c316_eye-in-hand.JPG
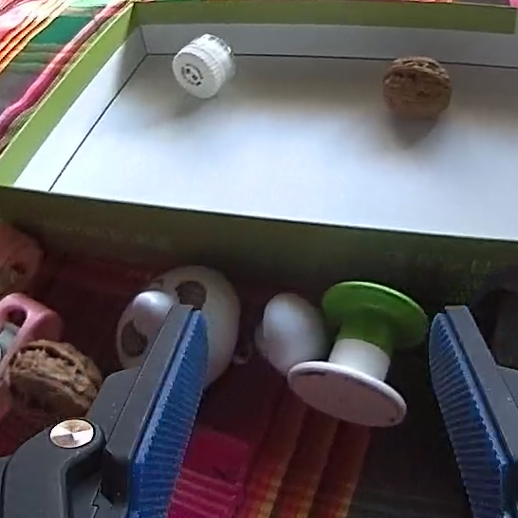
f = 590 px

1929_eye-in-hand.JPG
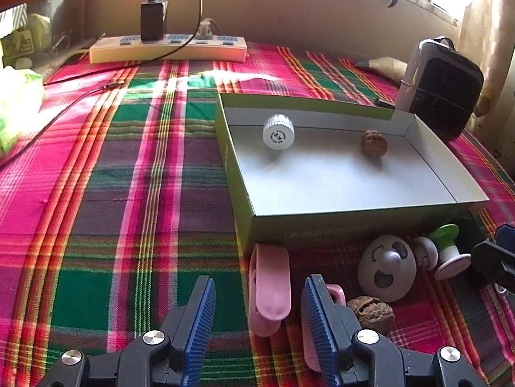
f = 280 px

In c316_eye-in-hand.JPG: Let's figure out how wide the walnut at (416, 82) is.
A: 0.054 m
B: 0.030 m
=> B
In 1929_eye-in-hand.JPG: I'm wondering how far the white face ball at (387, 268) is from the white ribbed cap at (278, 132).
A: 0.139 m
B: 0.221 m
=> A
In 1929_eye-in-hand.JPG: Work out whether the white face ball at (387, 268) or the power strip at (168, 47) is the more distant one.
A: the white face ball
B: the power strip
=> B
